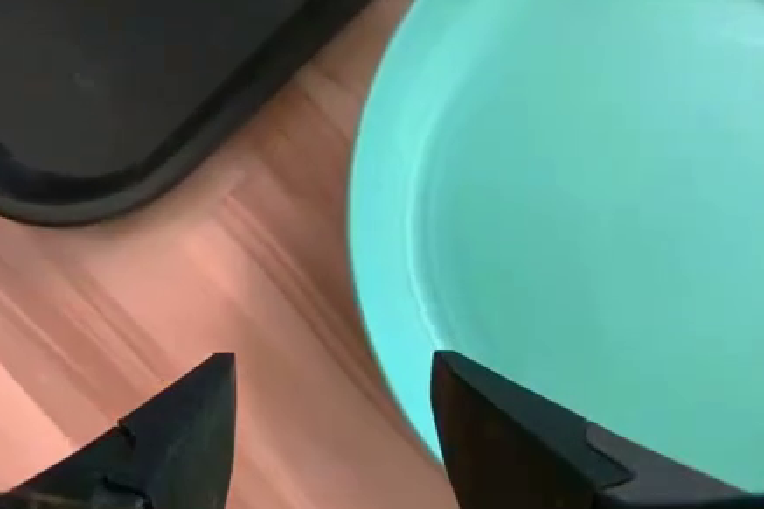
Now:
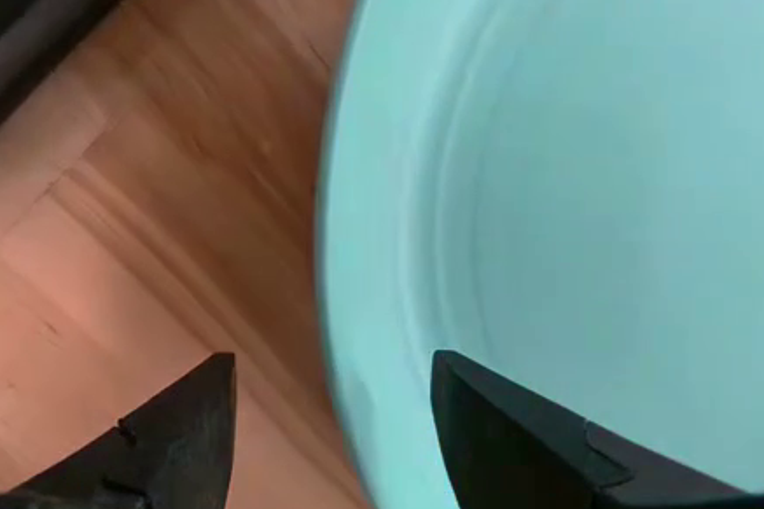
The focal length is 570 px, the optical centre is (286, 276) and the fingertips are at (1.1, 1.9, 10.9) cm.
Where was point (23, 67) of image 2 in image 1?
[216, 137]
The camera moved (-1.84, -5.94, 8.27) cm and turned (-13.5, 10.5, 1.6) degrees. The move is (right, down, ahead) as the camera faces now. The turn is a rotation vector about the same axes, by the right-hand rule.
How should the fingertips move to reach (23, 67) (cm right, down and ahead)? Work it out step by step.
In image 1: (216, 137)
Lens distortion: small
With the camera's turn undone = (216, 137) rotated by (13.5, -10.5, -1.6) degrees = (87, -23)
Disparity in y = -23 - 67 = -90 px
Pixels from centre = -23 - 276 = -299 px
Depth = (focal length * move down - pixels from centre * move ahead) / disparity = (570 * (-5.94) - (-299) * 8.27) / (-90) = (-3385.8 - (-2472.73)) / (-90) = -913.07 / (-90) = 10.1 cm
Right of the camera = (x - centre x) * depth / focal length = (23 - 286) * 10.1 / 570 = -4.7 cm
Down from the camera = (y - centre y) * depth / focal length = (67 - 276) * 10.1 / 570 = -3.7 cm
Offset = (right, down, depth) - fingertips = (-4.7, -3.7, 10.1) - (1.1, 1.9, 10.9) = (-5.8, -5.6, -0.8) cm
Is that point where the fingertips would close? no
